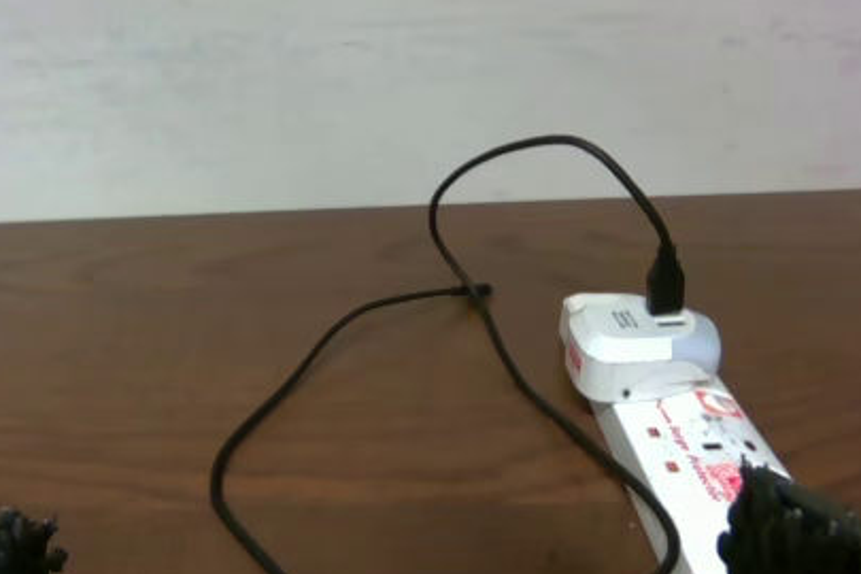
<question>In order to align with the white adapter at pixel (643,360), should the arm translate left or right?</question>
<answer>right</answer>
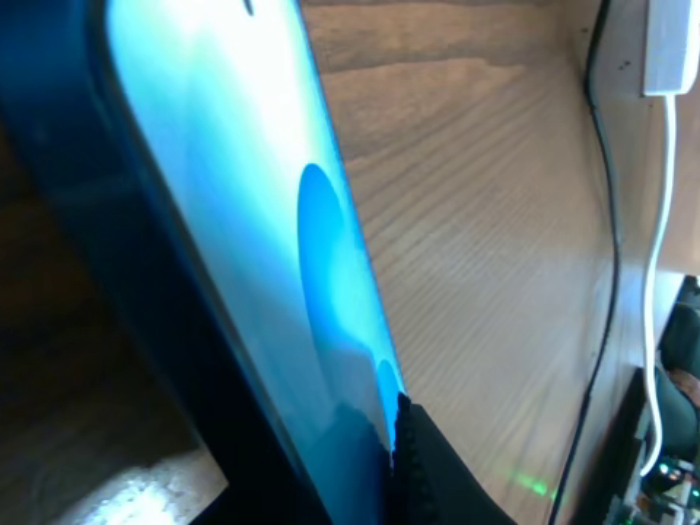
<question>In order to align with the white adapter at pixel (664,78), should the arm translate left or right?</question>
<answer>right</answer>
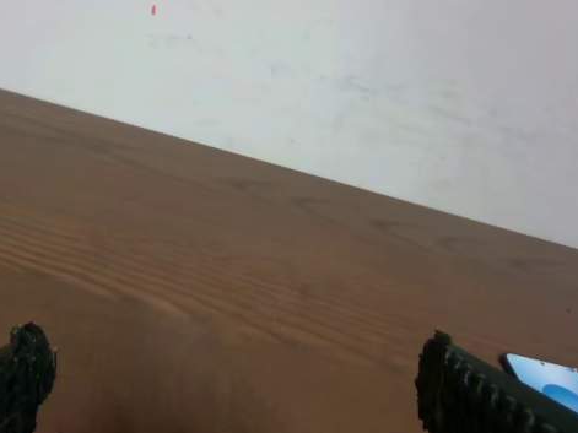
<question>In order to align with the phone, should the arm translate left or right?</question>
<answer>right</answer>
